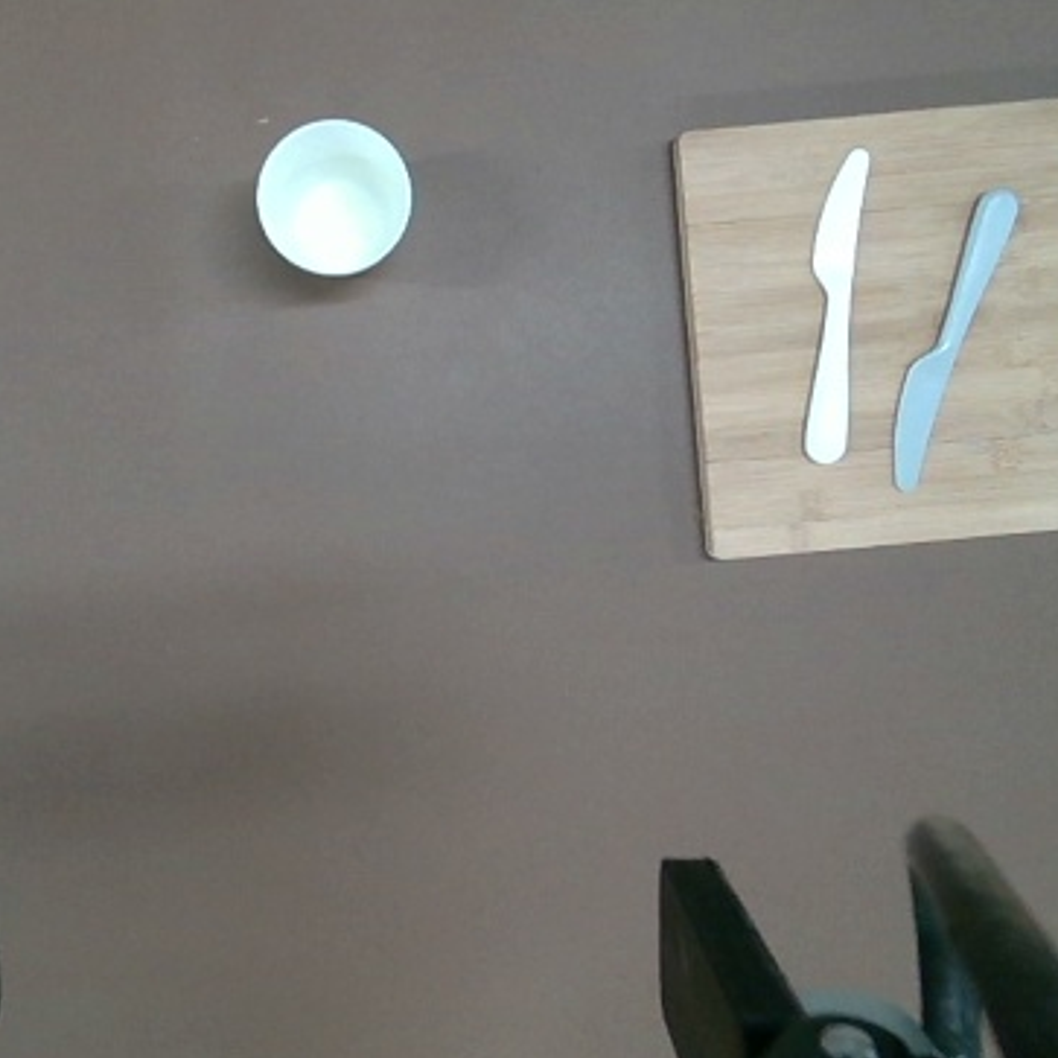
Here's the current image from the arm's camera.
The upright white cup near (336, 199) is approximately 8 centimeters in width.
